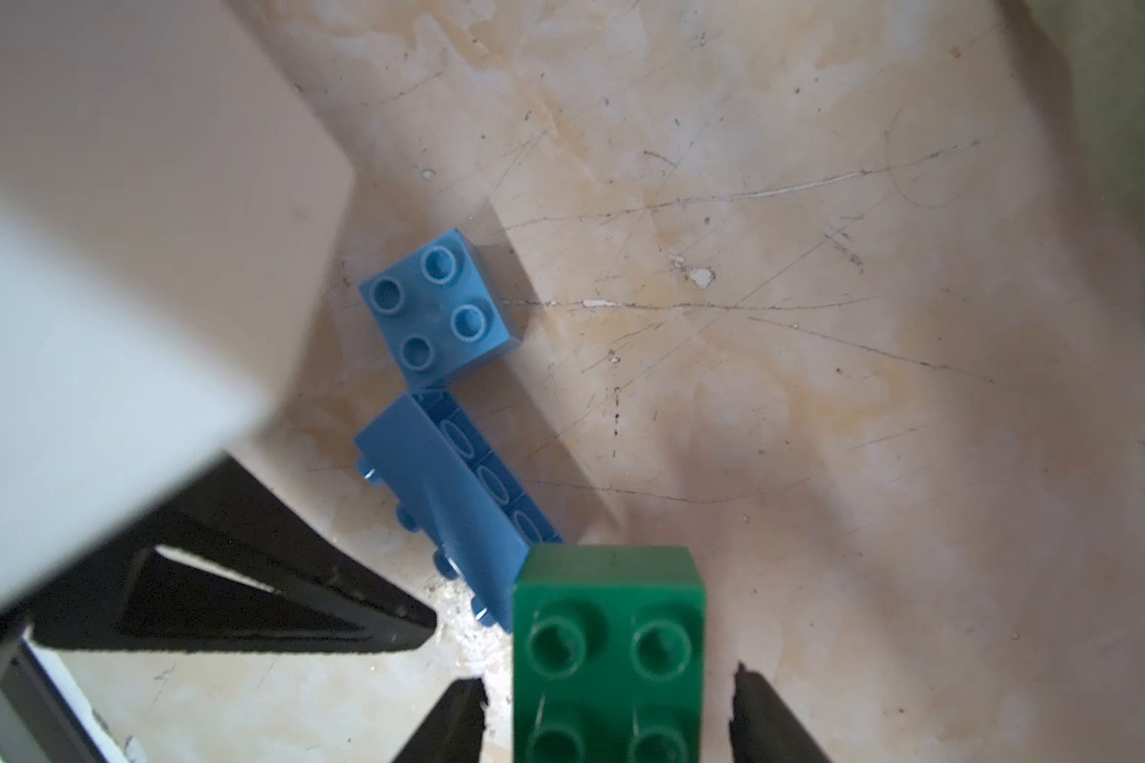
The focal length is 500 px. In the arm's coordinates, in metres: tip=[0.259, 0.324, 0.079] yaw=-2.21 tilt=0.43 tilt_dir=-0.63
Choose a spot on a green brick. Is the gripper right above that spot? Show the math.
Green brick: at (608, 606)
Spot straight below the gripper: (603, 718)
Gap right in the picture ≈ 0.001 m
Gap up in the picture ≈ 0.024 m
Picture right, in the arm's axes = (cos(yaw), sin(yaw)) = (cos(-2.21), sin(-2.21)) = (-0.597, -0.803)
Picture up, in the arm's axes = (-sin(yaw), cos(yaw)) = (0.803, -0.597)
Move = gap right × picture right + gap up × picture up = 0.001 × (-0.597, -0.803) + 0.024 × (0.803, -0.597) = (0.019, -0.015) m
Target = tip + move = (0.259, 0.324) + (0.019, -0.015) = (0.278, 0.309) m
Length of the move = √(0.019² + (-0.015)²) = 0.024 m
Lined up (within 0.02 m)? 0.024 ≥ 0.02, so no
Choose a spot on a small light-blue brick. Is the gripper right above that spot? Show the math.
Small light-blue brick: at (431, 302)
Spot straight below the gripper: (603, 718)
Gap right in the picture ≈ -0.048 m
Gap up in the picture ≈ 0.083 m
Picture right, in the arm's axes = (cos(yaw), sin(yaw)) = (cos(-2.21), sin(-2.21)) = (-0.597, -0.803)
Picture up, in the arm's axes = (-sin(yaw), cos(yaw)) = (0.803, -0.597)
Move = gap right × picture right + gap up × picture up = -0.048 × (-0.597, -0.803) + 0.083 × (0.803, -0.597) = (0.095, -0.011) m
Target = tip + move = (0.259, 0.324) + (0.095, -0.011) = (0.354, 0.313) m
Length of the move = √(0.095² + (-0.011)²) = 0.096 m
Lined up (within 0.02 m)? 0.096 ≥ 0.02, so no
